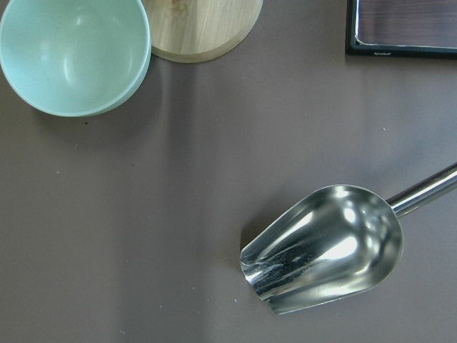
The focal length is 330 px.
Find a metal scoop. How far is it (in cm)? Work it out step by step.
Location: (325, 246)
Edge pixels: (338, 185), (372, 286)
Span in the image = √((372 − 338)² + (286 − 185)²) = 107 px
Real span ≈ 9.3 cm
Depth = focal length × real span ÷ span in the image = 330 × 9.3 ÷ 107 = 28.7 cm
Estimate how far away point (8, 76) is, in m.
0.286
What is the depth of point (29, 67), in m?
0.306
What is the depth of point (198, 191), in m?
0.334
